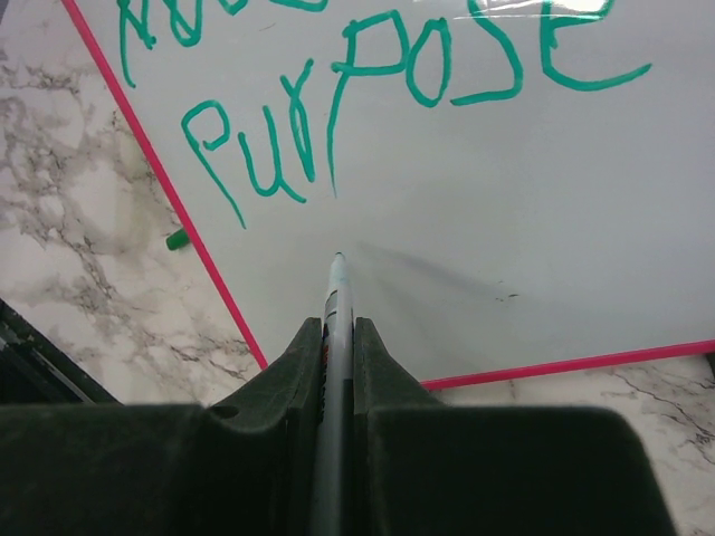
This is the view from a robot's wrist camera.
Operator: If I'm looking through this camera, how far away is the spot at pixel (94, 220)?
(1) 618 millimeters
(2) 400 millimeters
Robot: (2) 400 millimeters
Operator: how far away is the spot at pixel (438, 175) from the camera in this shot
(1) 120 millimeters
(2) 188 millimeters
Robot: (2) 188 millimeters
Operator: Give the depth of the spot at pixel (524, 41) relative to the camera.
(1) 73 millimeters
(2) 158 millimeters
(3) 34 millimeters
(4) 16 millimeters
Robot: (2) 158 millimeters
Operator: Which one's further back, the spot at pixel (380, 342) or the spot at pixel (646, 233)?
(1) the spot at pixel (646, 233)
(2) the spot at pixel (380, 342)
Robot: (1) the spot at pixel (646, 233)
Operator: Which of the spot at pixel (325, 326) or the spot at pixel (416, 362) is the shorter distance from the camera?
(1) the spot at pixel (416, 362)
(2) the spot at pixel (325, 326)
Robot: (2) the spot at pixel (325, 326)
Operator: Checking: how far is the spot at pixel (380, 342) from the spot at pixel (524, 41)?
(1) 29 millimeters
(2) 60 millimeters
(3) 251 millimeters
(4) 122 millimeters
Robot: (4) 122 millimeters
